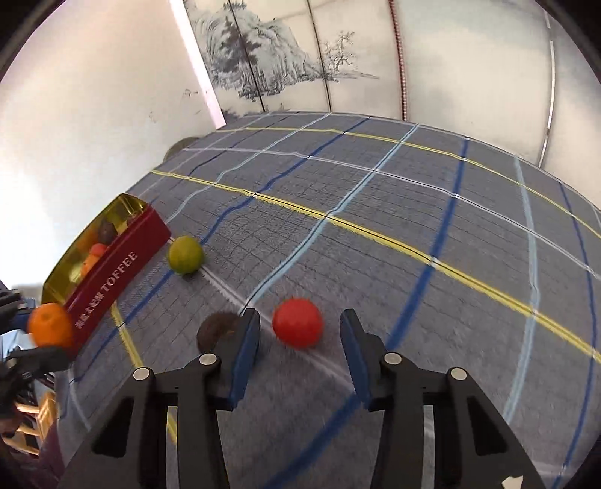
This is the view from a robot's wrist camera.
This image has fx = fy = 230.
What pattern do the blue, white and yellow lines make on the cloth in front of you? Plaid
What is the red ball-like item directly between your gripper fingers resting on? A grey checked cloth
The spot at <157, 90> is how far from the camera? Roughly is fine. 108 cm
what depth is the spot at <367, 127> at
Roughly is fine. 37 cm
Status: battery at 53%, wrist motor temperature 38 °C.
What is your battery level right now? 53%
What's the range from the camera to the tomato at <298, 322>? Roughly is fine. 13 cm
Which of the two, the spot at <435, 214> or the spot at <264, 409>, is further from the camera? the spot at <435, 214>
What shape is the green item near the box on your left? It is round, like a small ball.
